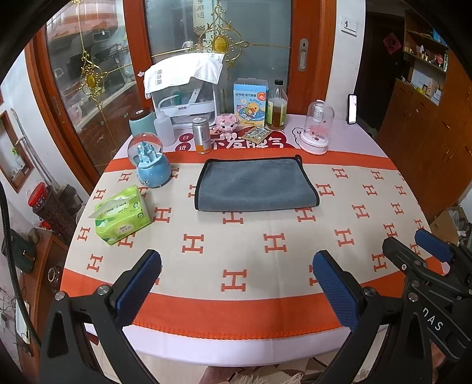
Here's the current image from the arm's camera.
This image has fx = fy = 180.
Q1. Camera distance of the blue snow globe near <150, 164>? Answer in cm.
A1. around 43.3 cm

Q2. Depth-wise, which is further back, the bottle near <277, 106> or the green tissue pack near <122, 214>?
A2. the bottle

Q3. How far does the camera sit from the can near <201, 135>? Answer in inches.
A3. around 20.5 in

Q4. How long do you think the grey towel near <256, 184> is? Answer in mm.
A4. around 294 mm

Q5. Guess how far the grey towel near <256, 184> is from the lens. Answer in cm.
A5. around 45.7 cm

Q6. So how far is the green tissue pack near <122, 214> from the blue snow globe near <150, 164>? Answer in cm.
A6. around 15.3 cm

